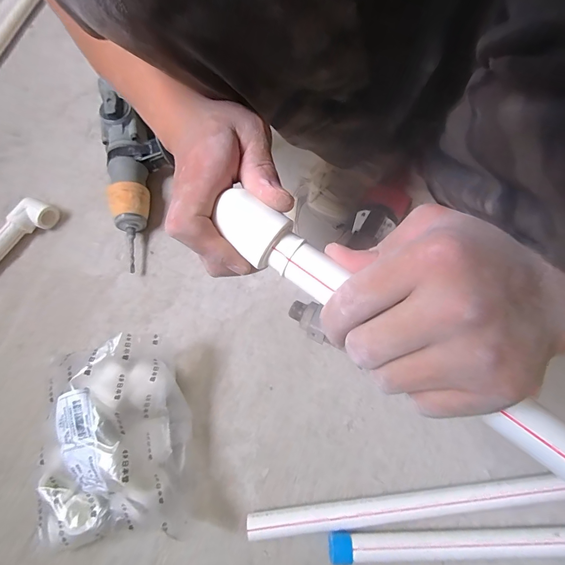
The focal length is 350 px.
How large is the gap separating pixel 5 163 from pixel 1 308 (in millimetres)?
265

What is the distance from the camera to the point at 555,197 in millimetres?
139

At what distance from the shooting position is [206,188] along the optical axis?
0.667ft

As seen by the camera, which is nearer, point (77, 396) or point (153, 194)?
point (77, 396)

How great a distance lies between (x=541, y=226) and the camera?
16.1cm

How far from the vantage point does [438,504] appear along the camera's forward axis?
378 mm

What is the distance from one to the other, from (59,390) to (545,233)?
0.467 meters

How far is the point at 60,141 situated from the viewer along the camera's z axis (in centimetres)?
61.6

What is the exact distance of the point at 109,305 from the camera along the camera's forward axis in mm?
489

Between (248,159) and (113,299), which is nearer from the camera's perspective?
(248,159)

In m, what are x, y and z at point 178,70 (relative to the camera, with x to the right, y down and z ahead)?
(-0.064, -0.130, 0.216)

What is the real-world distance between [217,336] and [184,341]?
0.141ft

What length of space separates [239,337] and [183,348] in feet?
0.242

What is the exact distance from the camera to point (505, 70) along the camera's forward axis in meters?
0.144

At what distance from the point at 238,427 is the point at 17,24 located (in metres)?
0.904

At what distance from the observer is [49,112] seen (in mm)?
651

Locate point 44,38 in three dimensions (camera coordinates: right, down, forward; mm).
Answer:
(-488, -501, 726)

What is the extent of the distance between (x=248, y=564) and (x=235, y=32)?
0.468 metres

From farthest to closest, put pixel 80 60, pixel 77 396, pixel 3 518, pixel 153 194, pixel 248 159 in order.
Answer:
1. pixel 80 60
2. pixel 153 194
3. pixel 3 518
4. pixel 77 396
5. pixel 248 159

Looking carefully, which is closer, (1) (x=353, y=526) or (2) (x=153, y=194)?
(1) (x=353, y=526)

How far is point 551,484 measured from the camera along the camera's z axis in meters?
0.376

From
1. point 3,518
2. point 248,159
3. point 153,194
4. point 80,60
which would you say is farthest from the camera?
point 80,60

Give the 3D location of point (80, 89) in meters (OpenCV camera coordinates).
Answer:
(-0.387, -0.369, 0.676)
